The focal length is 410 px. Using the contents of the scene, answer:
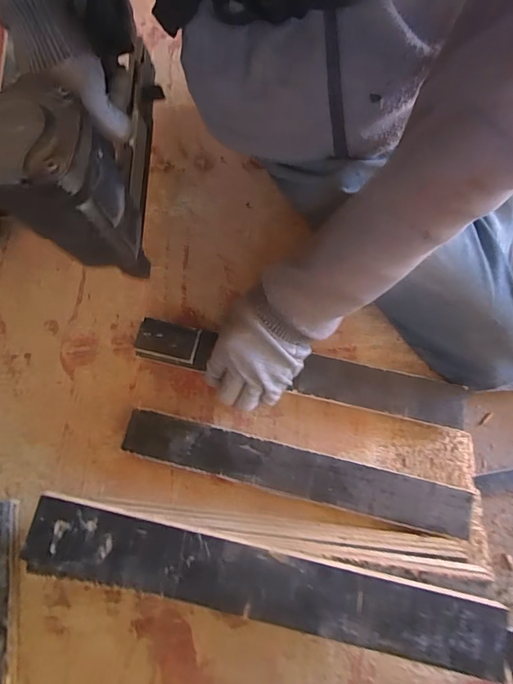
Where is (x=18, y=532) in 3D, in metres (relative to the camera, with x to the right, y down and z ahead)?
(-0.241, 0.192, 0.447)

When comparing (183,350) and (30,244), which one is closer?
(183,350)

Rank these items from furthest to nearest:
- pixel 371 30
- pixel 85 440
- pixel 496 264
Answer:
pixel 85 440 → pixel 496 264 → pixel 371 30

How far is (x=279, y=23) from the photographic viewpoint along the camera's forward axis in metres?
0.313

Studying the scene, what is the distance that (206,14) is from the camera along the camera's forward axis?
1.111 feet

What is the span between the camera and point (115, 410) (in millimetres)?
476

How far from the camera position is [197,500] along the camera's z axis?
1.486 ft

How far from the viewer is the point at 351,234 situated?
0.325 meters

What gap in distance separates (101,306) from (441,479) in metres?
0.440

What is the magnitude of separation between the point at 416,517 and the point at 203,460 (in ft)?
0.752

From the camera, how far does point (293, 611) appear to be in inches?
12.73

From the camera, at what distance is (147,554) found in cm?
33.3

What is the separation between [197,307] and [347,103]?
0.276 m

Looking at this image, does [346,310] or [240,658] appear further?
[240,658]

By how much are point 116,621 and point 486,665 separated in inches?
12.97

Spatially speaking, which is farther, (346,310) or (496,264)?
(496,264)

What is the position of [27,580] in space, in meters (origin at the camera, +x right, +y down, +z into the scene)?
(-0.224, 0.232, 0.436)

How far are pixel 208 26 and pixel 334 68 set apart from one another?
0.404 ft

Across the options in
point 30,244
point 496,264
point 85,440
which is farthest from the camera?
point 30,244

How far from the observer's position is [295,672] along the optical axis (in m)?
0.420

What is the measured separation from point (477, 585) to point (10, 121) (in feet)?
1.581

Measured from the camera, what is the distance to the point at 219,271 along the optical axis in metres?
0.504

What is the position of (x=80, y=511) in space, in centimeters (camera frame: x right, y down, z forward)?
(-13.8, 13.1, 34.2)
